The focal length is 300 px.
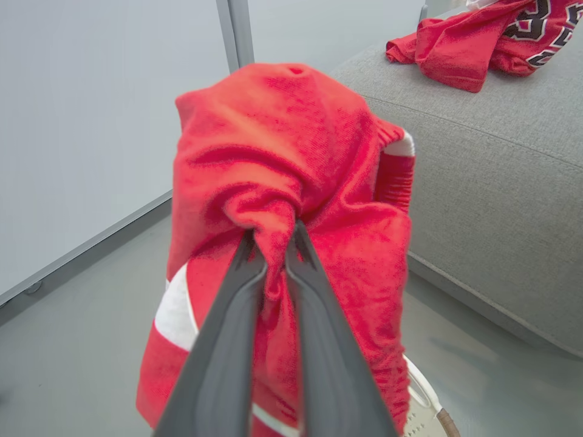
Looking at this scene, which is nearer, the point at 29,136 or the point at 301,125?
the point at 301,125

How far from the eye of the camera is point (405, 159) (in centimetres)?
14.0

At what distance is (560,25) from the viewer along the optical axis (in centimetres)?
33.0

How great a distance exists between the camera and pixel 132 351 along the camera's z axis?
0.508 m

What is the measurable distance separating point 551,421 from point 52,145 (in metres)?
0.872

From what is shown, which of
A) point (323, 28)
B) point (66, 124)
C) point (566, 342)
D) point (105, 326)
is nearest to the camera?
point (566, 342)

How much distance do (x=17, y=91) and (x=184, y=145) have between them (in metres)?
0.499

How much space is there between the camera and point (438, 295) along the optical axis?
0.571 metres

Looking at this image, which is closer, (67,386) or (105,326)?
(67,386)

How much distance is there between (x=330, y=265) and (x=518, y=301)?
0.429 meters

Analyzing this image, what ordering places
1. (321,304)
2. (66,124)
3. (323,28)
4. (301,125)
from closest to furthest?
(321,304), (301,125), (66,124), (323,28)

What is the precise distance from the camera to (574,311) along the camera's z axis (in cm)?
35.8

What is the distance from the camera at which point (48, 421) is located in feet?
1.418

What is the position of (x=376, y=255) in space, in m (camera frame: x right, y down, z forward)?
(0.026, 0.011, 0.093)

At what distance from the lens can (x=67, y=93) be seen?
441mm

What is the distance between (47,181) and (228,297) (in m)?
0.581

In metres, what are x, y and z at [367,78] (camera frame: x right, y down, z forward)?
(0.114, -0.210, 0.448)

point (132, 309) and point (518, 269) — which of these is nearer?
point (518, 269)

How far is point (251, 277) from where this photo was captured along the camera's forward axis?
75 mm

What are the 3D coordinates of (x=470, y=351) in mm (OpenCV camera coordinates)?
(289, 215, 502)

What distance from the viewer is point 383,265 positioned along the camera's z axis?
0.299 ft

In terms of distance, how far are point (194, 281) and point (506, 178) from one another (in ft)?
1.227

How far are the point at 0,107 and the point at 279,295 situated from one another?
1.805 ft
